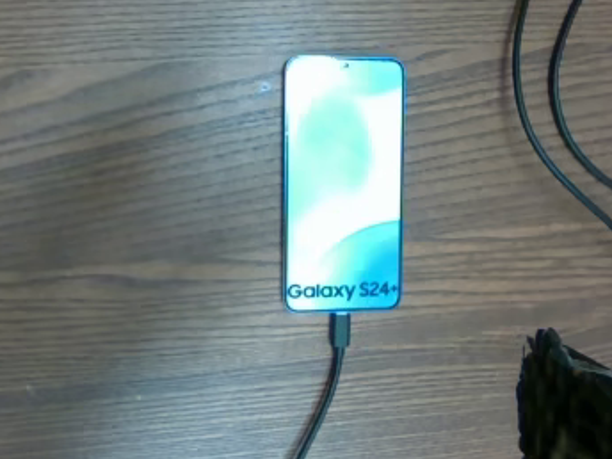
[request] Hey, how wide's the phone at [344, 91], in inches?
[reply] 2.9
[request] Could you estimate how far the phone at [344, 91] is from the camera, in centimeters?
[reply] 35.5
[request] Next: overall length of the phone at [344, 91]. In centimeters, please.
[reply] 15.7
